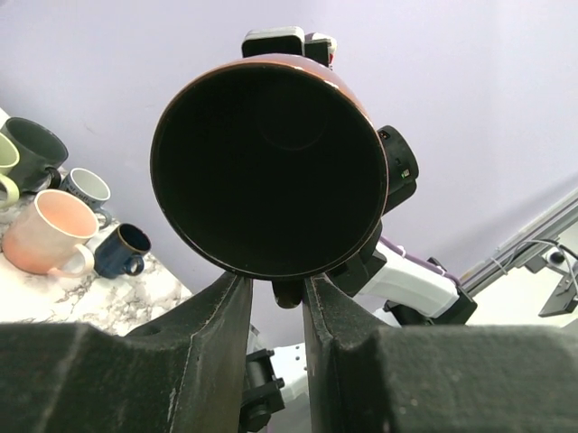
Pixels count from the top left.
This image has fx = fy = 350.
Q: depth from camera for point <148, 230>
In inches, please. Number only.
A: 30.7
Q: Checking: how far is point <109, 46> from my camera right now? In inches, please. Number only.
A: 26.9
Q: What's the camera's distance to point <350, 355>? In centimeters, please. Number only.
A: 4.5
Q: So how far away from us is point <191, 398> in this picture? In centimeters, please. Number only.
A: 6.2
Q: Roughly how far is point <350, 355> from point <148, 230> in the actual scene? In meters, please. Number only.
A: 0.802
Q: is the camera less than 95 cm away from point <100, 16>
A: Yes
